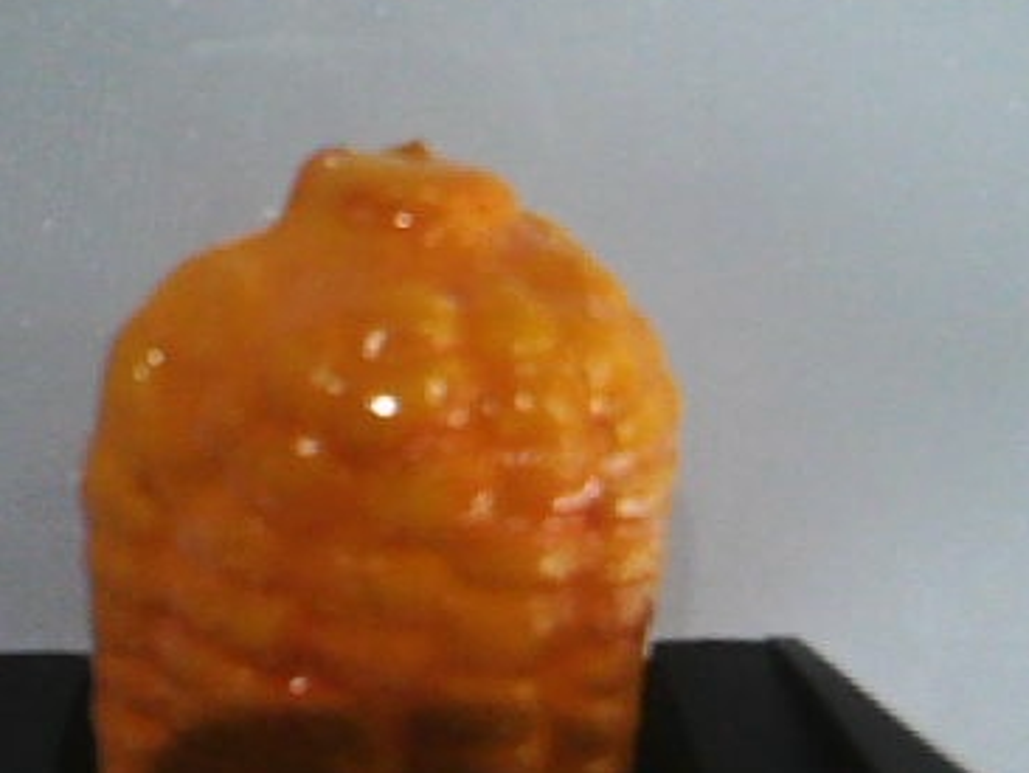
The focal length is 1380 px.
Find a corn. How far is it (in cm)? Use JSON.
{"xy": [386, 448], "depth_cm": 8.7}
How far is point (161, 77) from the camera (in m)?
0.13
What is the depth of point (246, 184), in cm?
12.9
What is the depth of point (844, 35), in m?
0.13
